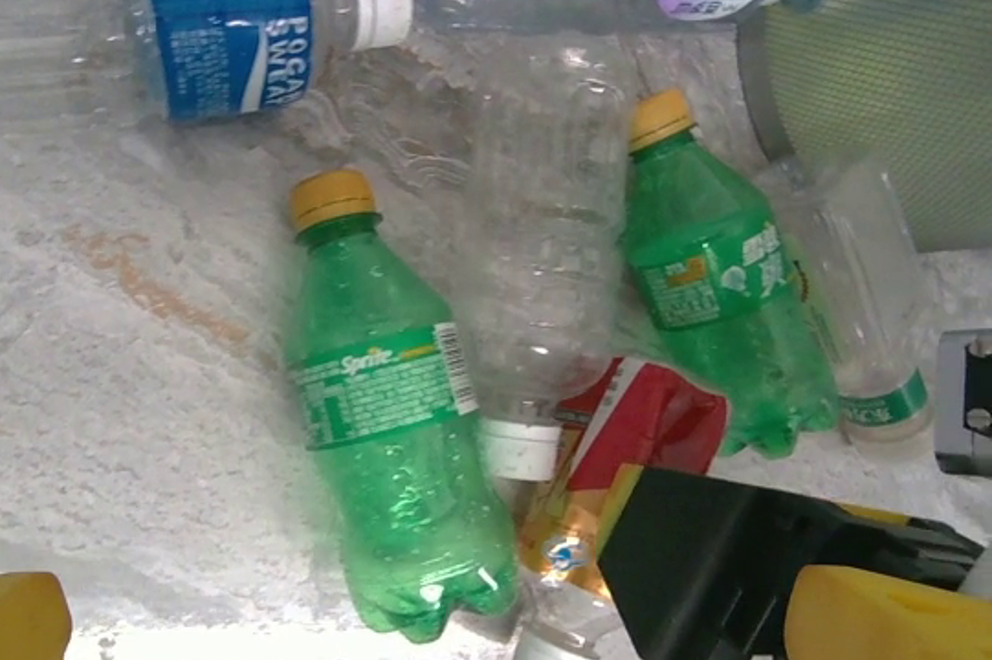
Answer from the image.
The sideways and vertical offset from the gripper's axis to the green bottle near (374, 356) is 2 centimeters to the left and 3 centimeters down.
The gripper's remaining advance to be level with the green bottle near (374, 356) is 13 centimeters.
